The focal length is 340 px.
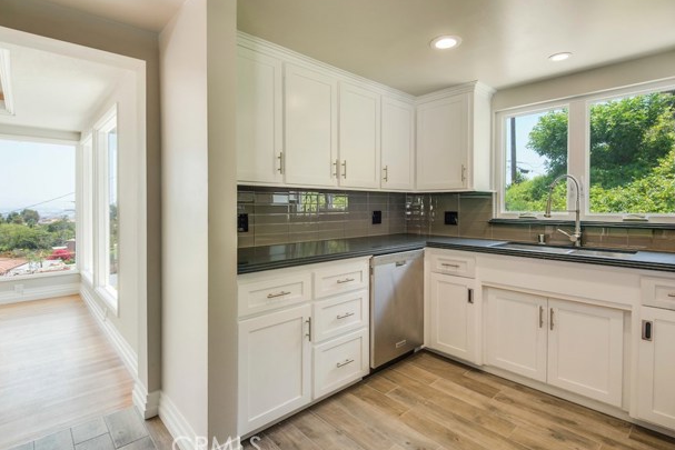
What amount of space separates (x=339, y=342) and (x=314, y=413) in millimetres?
415

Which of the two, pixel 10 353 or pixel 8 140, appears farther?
pixel 8 140

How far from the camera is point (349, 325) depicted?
6.98 feet

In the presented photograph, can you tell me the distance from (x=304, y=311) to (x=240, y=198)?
2.98ft

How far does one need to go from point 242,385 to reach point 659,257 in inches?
93.7

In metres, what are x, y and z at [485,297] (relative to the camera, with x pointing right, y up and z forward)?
(1.03, -0.51, 2.36)

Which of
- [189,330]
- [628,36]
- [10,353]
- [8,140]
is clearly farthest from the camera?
[8,140]

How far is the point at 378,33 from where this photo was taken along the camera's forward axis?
192 centimetres

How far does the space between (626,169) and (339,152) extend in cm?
202

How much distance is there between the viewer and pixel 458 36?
1.94 meters

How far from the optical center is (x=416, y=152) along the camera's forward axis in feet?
10.2

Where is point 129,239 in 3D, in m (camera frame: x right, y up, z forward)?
(-1.52, -0.11, 2.45)

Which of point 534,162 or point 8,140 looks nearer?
point 534,162

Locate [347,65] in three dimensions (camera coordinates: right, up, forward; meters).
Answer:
(0.07, 1.12, 2.36)

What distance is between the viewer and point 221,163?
147 cm

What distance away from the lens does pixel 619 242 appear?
7.64 ft

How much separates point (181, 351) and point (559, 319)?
2.16 m

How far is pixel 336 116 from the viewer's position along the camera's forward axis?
2.44 m

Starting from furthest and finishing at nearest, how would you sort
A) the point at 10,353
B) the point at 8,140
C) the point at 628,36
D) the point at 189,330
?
the point at 8,140 > the point at 10,353 > the point at 628,36 > the point at 189,330

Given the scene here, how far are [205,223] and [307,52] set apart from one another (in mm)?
1368

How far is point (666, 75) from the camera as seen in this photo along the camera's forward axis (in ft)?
7.06

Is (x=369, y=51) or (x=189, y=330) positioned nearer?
(x=189, y=330)

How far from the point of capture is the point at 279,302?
1768mm
